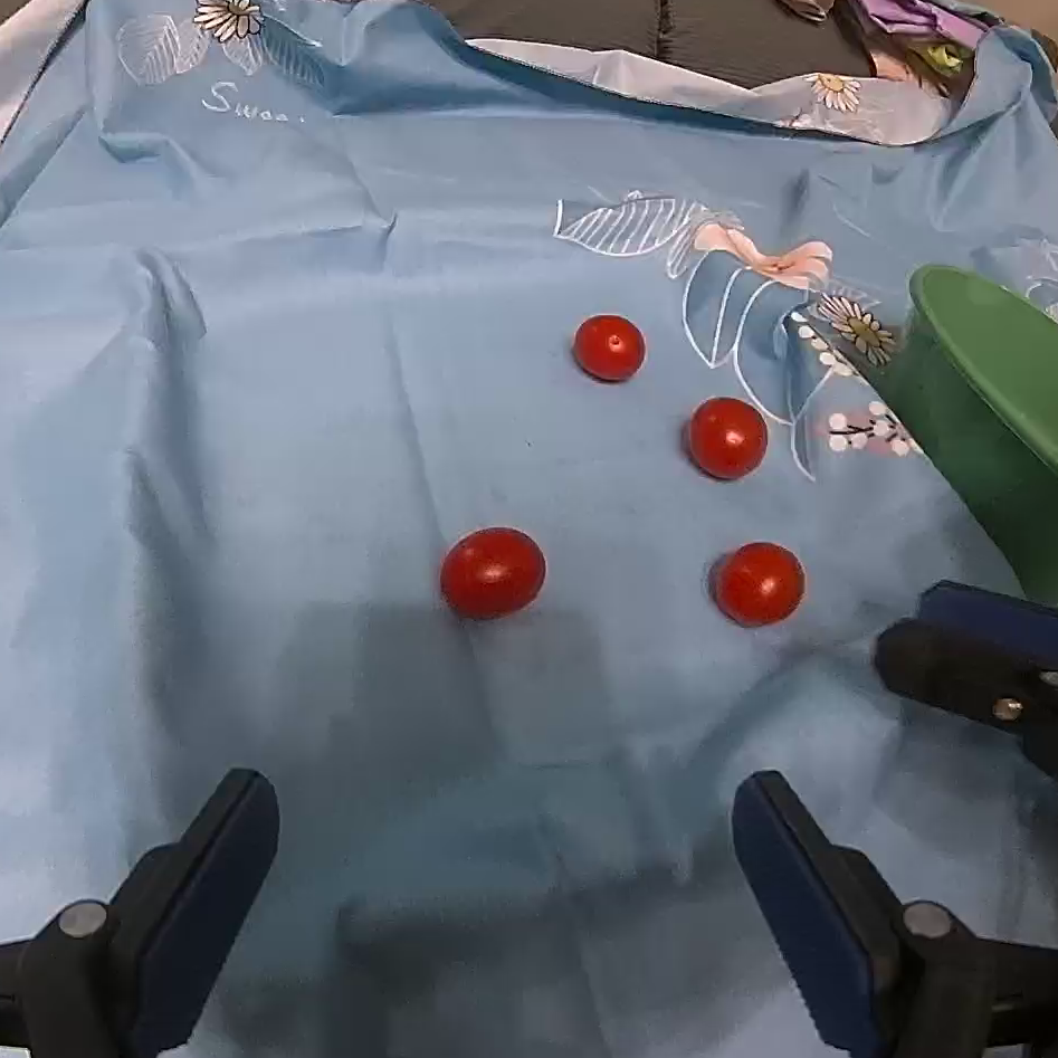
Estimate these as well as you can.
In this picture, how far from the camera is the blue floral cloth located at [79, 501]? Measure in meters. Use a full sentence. Measured from the camera, the blue floral cloth located at [79, 501] is 0.179 meters away.
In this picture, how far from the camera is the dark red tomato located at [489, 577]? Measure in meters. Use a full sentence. Measured from the camera, the dark red tomato located at [489, 577] is 0.189 meters away.
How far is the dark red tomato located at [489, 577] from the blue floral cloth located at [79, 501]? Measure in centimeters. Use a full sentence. The distance of the dark red tomato located at [489, 577] from the blue floral cloth located at [79, 501] is about 13.0 centimeters.
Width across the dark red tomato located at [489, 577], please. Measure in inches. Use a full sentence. To fit around the dark red tomato located at [489, 577], the fingers should spread 1.2 inches.
